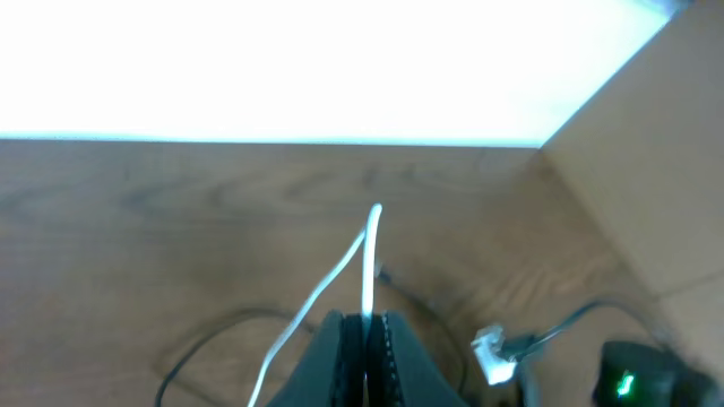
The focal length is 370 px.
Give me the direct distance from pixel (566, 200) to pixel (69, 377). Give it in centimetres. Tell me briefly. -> Somewhere around 90.4 cm.
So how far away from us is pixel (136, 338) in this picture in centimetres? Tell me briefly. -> Close to 35.4 cm.
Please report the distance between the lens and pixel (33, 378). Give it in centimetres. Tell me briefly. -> Looks like 31.0 cm.
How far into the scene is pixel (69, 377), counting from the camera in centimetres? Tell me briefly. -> Its depth is about 31.9 cm.
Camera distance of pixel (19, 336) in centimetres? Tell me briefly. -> It's 32.2 cm away.
